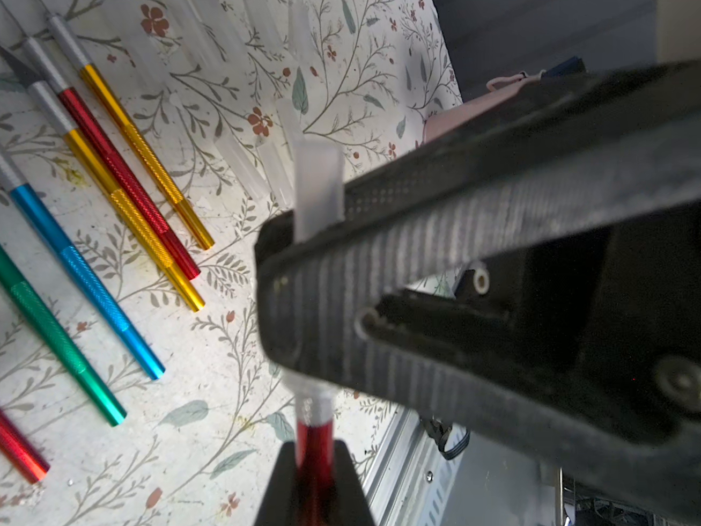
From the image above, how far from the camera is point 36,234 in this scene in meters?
0.13

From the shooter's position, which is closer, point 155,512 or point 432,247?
point 432,247

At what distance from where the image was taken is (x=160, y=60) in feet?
0.57

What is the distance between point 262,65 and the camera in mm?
233

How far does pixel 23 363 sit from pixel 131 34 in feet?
0.49

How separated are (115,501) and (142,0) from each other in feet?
0.73

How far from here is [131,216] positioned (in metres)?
0.15

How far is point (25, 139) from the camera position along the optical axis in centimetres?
12.9

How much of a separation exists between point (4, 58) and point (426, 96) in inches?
15.46

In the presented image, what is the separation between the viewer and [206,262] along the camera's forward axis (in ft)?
0.62

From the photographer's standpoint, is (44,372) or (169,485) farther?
(169,485)

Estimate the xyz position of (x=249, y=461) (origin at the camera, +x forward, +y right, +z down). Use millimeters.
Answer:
(202, -59, 105)

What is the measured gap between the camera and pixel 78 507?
13.6 centimetres

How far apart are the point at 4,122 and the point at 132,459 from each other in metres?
0.14

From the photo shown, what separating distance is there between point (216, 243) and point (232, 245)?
0.01 metres

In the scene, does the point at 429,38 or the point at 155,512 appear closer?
the point at 155,512

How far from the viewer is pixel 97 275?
14.7 centimetres

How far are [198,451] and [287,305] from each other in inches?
6.61

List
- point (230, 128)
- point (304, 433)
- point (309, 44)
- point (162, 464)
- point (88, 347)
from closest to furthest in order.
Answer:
point (304, 433), point (88, 347), point (162, 464), point (230, 128), point (309, 44)

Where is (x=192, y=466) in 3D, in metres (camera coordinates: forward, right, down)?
(0.175, -0.080, 0.095)

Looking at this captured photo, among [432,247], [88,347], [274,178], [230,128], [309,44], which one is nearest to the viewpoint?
[432,247]

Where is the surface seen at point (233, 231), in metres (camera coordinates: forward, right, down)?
(0.205, -0.070, -0.018)

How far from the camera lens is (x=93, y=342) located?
5.67 inches
